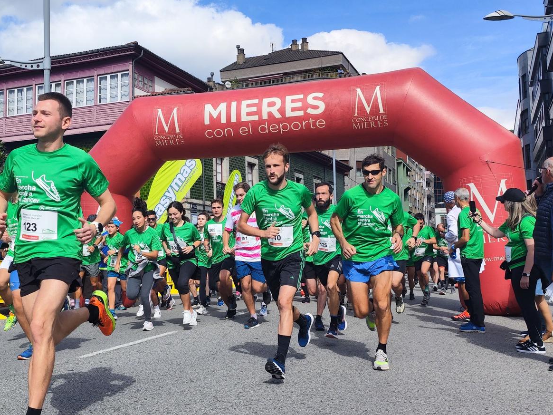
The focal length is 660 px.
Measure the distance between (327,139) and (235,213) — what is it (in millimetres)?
4509

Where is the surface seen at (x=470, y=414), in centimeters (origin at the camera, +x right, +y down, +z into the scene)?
(122, 131, 428)

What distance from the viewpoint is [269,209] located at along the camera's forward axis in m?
6.19

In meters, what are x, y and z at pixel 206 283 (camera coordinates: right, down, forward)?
(-1.49, 1.61, 14.00)

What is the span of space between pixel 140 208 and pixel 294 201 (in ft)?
13.8

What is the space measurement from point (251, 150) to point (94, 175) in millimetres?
9350

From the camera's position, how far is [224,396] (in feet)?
15.2

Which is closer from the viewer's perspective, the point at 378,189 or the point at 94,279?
the point at 378,189

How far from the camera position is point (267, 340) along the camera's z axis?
7730 millimetres

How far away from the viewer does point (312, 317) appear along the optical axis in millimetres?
6540

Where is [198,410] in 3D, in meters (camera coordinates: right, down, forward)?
(-0.50, 1.30, 4.20)

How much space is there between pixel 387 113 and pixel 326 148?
1.65m

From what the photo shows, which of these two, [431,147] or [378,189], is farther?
[431,147]

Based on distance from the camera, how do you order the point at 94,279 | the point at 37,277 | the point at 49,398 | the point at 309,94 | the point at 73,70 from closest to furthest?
the point at 37,277 < the point at 49,398 < the point at 94,279 < the point at 309,94 < the point at 73,70

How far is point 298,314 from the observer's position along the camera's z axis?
251 inches

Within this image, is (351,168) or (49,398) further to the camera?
(351,168)

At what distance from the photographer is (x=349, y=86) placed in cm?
1237

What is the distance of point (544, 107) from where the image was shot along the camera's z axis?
4720 centimetres

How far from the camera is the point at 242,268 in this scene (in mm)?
8173

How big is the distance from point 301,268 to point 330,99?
6785mm

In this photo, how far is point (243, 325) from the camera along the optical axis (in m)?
9.46

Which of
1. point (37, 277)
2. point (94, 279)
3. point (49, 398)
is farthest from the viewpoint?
point (94, 279)

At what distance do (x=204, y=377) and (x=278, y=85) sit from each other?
8854mm
